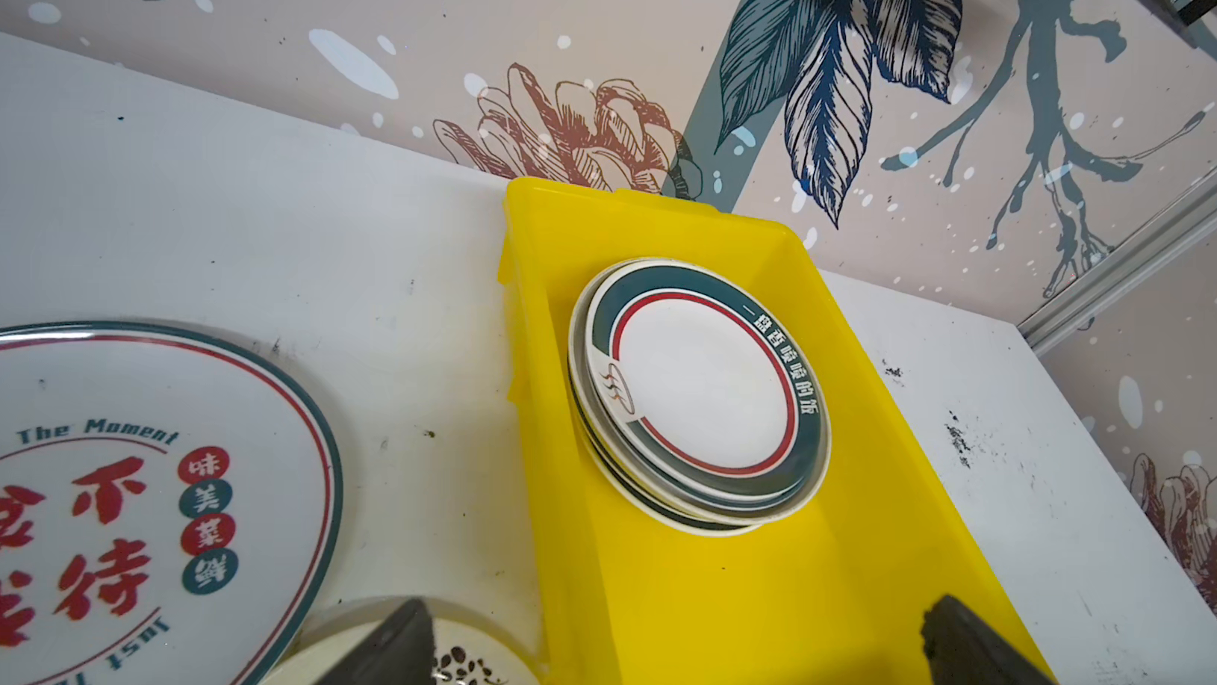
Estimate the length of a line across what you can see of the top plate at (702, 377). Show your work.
Actual span ~ 18.1 cm
Edges: (602, 280), (803, 482)
Span in pixels = sqrt((803 - 602)**2 + (482 - 280)**2) = 285 px
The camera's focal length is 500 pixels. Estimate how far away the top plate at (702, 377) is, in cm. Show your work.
Depth = focal length * actual span / span in pixels = 500 * 18.1 / 285 = 31.8 cm
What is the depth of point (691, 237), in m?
0.40
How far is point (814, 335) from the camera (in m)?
0.40
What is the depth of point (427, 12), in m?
0.39
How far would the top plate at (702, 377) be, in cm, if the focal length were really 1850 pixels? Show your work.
Depth = focal length * actual span / span in pixels = 1850 * 18.1 / 285 = 117.5 cm
